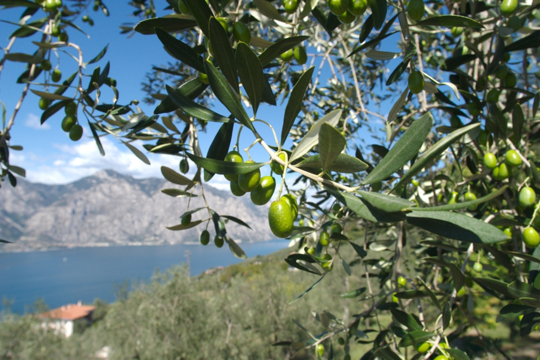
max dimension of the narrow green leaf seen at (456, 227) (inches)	2.0
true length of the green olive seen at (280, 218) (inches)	0.9
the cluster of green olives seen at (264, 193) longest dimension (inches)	2.6
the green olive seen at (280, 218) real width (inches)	0.6
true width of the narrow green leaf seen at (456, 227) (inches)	0.5
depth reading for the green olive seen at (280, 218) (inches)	8.4
